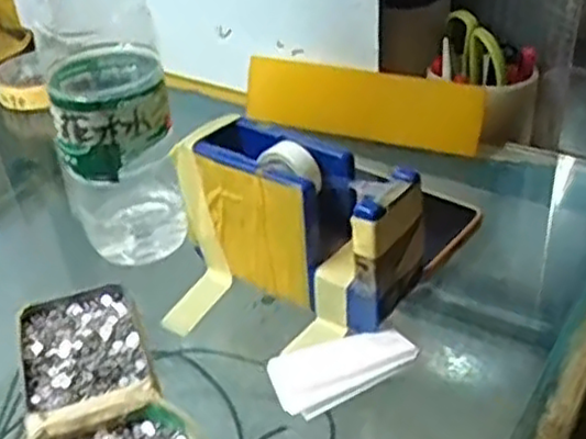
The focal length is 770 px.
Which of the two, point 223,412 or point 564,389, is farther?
point 223,412

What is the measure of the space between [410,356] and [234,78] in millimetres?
371

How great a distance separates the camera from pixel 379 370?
371 millimetres

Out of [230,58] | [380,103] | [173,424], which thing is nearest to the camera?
[173,424]

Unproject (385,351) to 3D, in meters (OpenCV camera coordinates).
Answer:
(0.046, 0.066, 0.382)

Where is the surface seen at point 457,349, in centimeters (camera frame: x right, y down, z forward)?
(13.6, 10.7, 63.3)

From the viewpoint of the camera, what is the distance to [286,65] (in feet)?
1.977

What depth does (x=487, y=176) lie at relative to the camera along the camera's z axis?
0.576 m

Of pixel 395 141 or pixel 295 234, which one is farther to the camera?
pixel 395 141

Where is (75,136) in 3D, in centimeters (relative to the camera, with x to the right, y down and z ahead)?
(-11.7, -4.5, 41.7)

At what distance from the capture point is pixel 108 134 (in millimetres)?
415

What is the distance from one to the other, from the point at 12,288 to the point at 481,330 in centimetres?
42.2

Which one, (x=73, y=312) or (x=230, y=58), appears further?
(x=230, y=58)

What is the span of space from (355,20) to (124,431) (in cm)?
34.3

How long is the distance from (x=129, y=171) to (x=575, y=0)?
1.201ft

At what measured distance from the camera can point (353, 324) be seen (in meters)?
0.403

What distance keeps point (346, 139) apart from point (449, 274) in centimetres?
20.4

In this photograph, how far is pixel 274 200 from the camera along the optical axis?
396 millimetres

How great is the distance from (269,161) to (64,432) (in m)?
0.167

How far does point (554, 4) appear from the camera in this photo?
22.83 inches

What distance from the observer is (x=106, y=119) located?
1.344ft

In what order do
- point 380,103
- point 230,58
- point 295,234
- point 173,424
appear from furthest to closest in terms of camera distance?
point 230,58 → point 380,103 → point 295,234 → point 173,424

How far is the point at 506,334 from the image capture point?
0.632 meters
